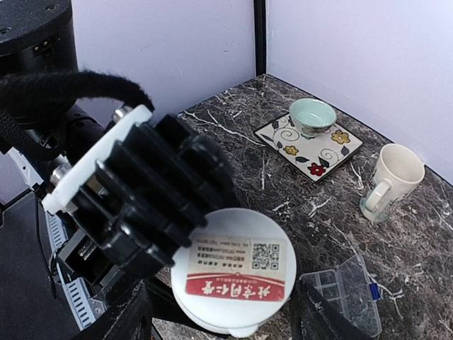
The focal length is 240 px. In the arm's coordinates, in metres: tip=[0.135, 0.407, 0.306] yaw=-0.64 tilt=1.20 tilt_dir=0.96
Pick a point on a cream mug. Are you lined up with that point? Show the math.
Cream mug: pixel (405, 173)
Where the gripper would land if lowered vertically: (220, 294)
Error right in the image: about 0.330 m
Error up in the image: about 0.218 m
Image right, in the arm's axes = (cos(yaw), sin(yaw)) = (cos(-0.64), sin(-0.64)) = (0.802, -0.597)
Image up, in the arm's axes = (-sin(yaw), cos(yaw)) = (0.597, 0.802)
Move = error right * image right + error up * image up = 0.330 * (0.802, -0.597) + 0.218 * (0.597, 0.802) = (0.395, -0.022) m
Target = tip + move = (0.135, 0.407) + (0.395, -0.022) = (0.530, 0.385) m
Distance to move = sqrt(0.395^2 + (-0.022)^2) = 0.396 m
Lined up (within 0.02 m)? 0.396 >= 0.02, so no
